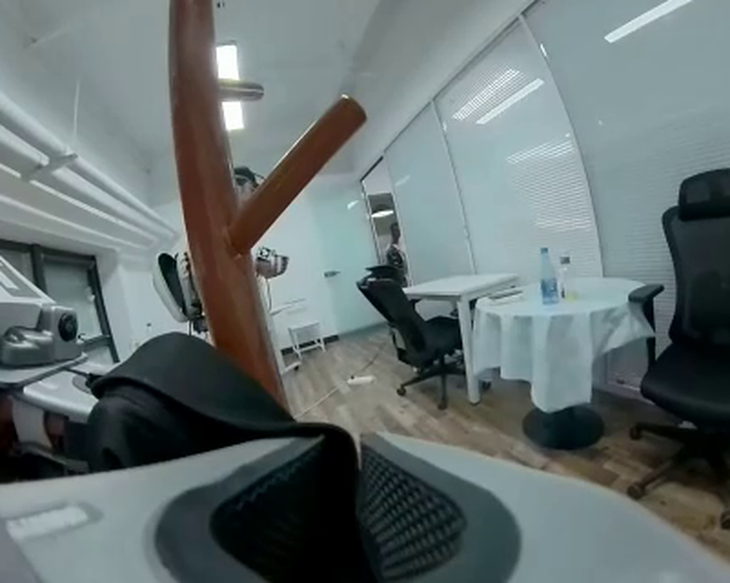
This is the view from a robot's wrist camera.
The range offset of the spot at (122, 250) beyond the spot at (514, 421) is 3.1 ft.
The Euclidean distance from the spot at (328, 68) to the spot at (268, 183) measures 12.2 ft.
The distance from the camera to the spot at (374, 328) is 14.2 ft.
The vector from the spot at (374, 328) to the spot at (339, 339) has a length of 1.9 ft.
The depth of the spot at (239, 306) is 0.4 ft.
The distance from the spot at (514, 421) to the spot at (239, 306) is 5.8 ft.
